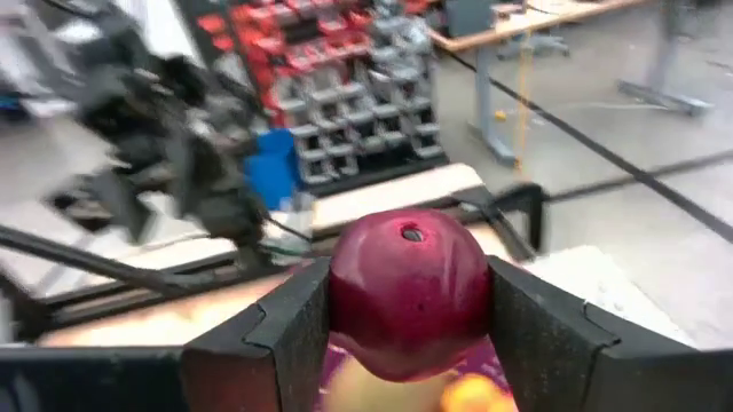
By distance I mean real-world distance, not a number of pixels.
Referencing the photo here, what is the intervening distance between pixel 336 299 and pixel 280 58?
7.298 feet

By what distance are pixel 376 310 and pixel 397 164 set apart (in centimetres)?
227.3

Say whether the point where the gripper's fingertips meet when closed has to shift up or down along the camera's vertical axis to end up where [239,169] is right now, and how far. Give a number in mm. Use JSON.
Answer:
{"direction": "up", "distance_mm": 55}

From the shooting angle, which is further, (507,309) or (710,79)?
(710,79)

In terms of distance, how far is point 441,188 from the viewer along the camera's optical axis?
0.657 meters

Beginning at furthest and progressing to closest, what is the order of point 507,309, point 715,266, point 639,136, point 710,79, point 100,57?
point 710,79 → point 639,136 → point 715,266 → point 100,57 → point 507,309

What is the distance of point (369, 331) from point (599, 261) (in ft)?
0.781

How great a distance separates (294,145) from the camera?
227.8 centimetres

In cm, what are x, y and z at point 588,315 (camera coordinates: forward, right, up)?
(6.8, 4.1, -2.0)

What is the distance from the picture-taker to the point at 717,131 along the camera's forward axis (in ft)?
6.809

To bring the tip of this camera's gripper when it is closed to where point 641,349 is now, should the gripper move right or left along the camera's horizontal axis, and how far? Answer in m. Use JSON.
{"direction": "right", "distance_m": 0.031}

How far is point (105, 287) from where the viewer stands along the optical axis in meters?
0.620

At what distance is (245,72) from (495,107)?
197.0 cm

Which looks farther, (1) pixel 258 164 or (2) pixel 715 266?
(1) pixel 258 164

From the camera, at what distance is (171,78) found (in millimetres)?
377

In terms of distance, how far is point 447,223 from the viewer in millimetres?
101

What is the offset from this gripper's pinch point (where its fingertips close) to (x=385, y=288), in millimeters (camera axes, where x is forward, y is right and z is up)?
(-18, -6, -2)

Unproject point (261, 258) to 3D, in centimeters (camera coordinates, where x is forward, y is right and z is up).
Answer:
(56.0, -16.2, -7.9)

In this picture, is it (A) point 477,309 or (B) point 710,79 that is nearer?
(A) point 477,309

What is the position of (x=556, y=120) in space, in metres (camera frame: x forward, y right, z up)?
(2.642, 1.354, 0.618)

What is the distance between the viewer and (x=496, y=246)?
1.689ft

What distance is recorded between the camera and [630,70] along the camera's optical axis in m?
3.064

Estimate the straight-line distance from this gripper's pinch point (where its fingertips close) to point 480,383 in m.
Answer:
0.153

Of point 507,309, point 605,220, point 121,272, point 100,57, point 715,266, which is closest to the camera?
point 507,309

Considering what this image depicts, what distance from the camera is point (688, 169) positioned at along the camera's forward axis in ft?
6.104

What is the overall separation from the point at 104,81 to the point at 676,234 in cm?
197.6

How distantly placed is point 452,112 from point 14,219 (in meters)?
3.795
